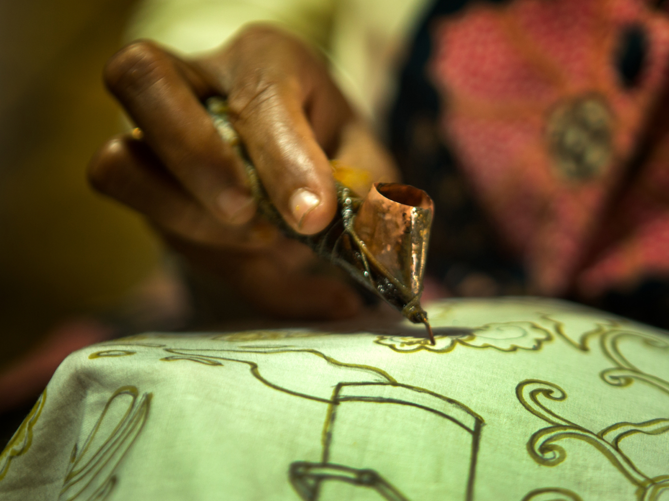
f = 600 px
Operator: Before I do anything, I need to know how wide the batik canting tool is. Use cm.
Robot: Around 2.9 cm
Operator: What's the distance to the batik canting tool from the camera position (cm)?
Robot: Around 17.6 cm
